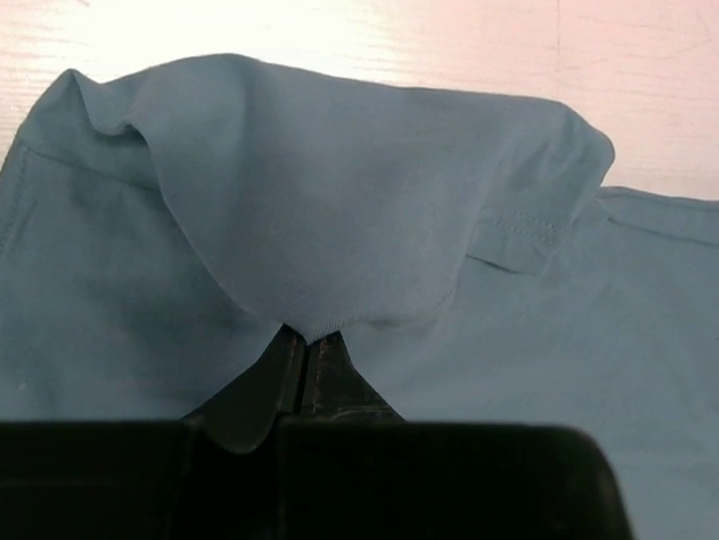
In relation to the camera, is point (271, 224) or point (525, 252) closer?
point (271, 224)

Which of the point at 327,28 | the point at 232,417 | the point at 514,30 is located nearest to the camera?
the point at 232,417

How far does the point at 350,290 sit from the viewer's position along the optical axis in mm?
171

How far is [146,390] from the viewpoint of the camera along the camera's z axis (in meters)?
0.206

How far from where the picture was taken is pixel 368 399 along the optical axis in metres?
0.089

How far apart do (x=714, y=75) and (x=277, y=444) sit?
30.6 centimetres

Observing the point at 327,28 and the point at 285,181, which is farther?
the point at 327,28

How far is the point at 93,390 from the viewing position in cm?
19.9

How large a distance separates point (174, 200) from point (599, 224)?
0.196 m

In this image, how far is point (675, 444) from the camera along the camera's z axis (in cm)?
30.6

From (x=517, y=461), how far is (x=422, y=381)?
0.719ft

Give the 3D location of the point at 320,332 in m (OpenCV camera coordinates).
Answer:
(-0.010, 0.016, 0.133)

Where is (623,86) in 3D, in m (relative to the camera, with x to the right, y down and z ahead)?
(0.122, -0.085, 0.249)

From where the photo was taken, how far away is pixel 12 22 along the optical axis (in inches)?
6.64

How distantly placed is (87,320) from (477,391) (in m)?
0.178

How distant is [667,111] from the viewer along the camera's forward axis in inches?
10.22

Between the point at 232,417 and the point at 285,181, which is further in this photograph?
the point at 285,181

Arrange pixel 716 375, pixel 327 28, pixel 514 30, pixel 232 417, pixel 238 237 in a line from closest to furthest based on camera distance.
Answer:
pixel 232 417 → pixel 238 237 → pixel 327 28 → pixel 514 30 → pixel 716 375

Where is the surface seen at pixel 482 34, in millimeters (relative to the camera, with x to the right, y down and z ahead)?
(51, -98, 222)

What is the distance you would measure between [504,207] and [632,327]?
108mm

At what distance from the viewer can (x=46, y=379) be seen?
0.633 feet

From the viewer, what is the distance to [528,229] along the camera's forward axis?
24.0 centimetres

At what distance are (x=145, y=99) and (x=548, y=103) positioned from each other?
160 millimetres
